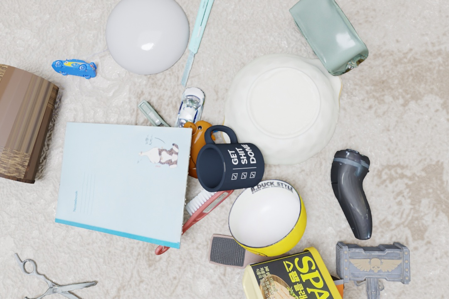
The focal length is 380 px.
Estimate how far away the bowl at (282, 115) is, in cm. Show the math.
Edges: (224, 109), (339, 109)
Actual size parallel to the image plane ≈ 18.3 cm
Apparent size = 339 - 224 = 115 px
Depth = focal length * actual size / apparent size = 380 * 18.3 / 115 = 60.5 cm
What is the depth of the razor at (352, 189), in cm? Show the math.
Edges: (352, 149), (356, 238)
Actual size parallel to the image plane ≈ 13.6 cm
Apparent size = sqrt((356 - 352)^2 + (238 - 149)^2) = 89 px
Depth = focal length * actual size / apparent size = 380 * 13.6 / 89 = 58.1 cm
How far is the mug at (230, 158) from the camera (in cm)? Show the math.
Edges: (195, 163), (264, 163)
Actual size parallel to the image plane ≈ 10.5 cm
Apparent size = 264 - 195 = 69 px
Depth = focal length * actual size / apparent size = 380 * 10.5 / 69 = 57.8 cm
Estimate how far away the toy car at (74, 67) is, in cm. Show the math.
Edges: (51, 64), (96, 71)
Actual size parallel to the image plane ≈ 8.0 cm
Apparent size = sqrt((96 - 51)^2 + (71 - 64)^2) = 46 px
Depth = focal length * actual size / apparent size = 380 * 8.0 / 46 = 66.1 cm
